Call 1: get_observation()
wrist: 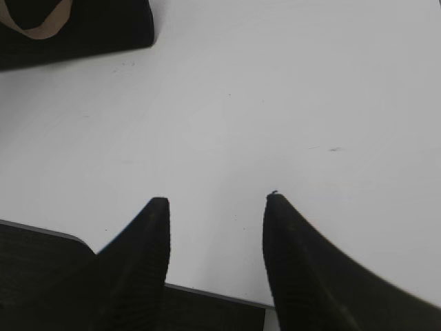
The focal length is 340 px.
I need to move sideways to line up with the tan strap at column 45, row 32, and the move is 19.7 cm to the left.
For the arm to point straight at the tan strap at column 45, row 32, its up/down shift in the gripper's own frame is 3.7 cm up.
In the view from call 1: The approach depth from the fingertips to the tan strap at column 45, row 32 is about 33.0 cm.
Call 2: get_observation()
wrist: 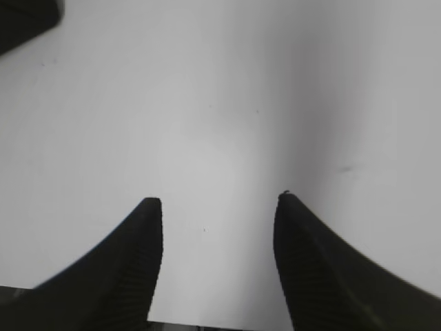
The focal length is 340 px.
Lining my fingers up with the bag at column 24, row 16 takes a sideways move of 13.6 cm to the left.
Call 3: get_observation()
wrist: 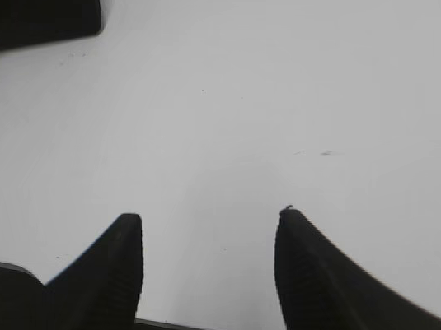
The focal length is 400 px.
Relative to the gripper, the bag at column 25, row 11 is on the left.
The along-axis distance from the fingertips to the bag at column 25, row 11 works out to 33.9 cm.
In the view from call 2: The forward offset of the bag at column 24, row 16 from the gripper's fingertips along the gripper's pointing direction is 16.6 cm.
